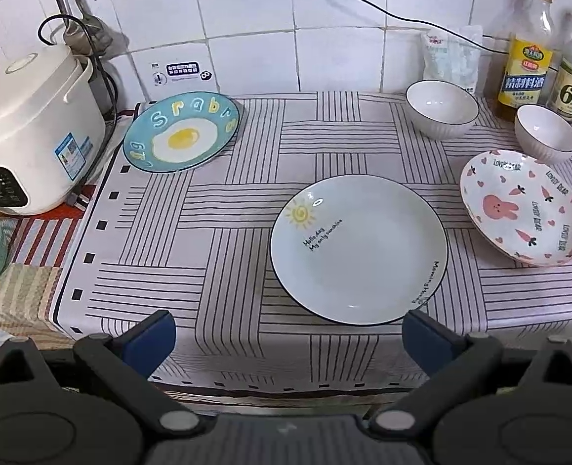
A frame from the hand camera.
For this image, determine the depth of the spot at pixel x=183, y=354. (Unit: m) about 0.422 meters
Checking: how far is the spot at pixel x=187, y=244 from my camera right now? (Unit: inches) about 18.2 inches
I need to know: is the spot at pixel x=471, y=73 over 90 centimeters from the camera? nope
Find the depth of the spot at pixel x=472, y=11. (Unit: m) about 0.475 meters
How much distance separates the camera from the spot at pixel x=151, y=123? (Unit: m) about 0.596 meters
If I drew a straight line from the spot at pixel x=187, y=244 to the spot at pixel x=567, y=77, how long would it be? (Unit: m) about 0.677 meters
